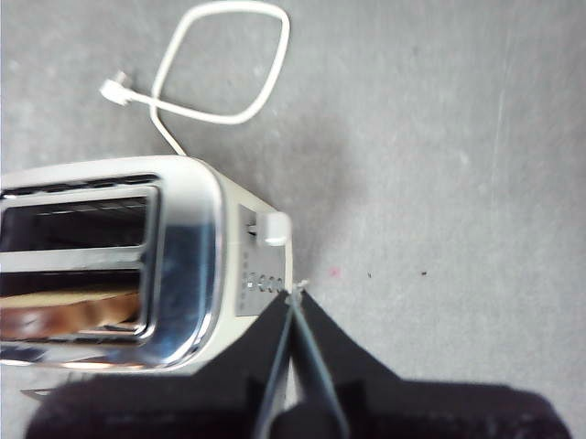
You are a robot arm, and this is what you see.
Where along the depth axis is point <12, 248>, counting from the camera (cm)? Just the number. 34
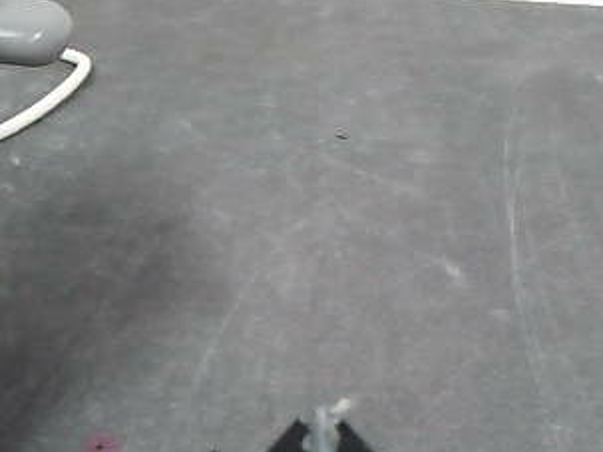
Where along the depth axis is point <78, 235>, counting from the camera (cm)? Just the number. 40
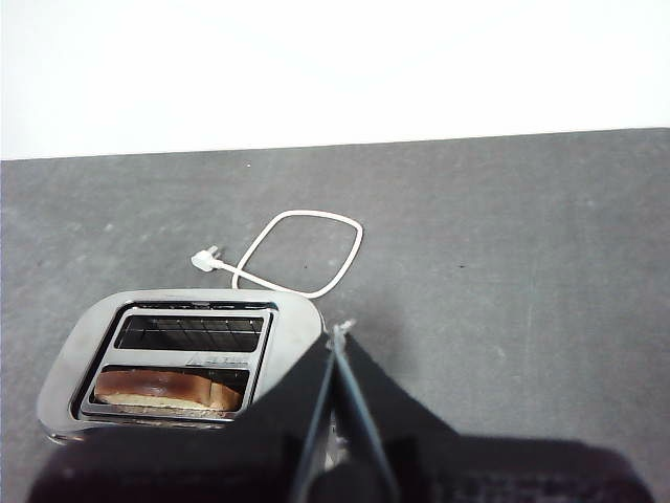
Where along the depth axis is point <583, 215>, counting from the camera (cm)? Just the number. 69
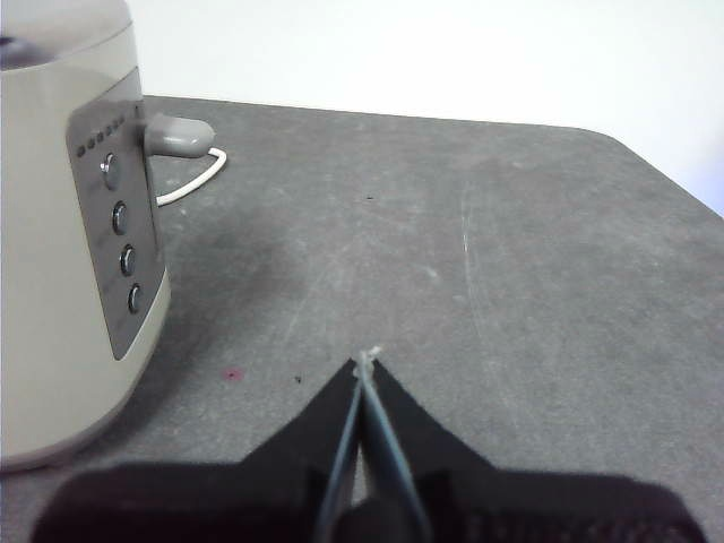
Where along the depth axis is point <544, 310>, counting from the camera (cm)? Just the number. 38
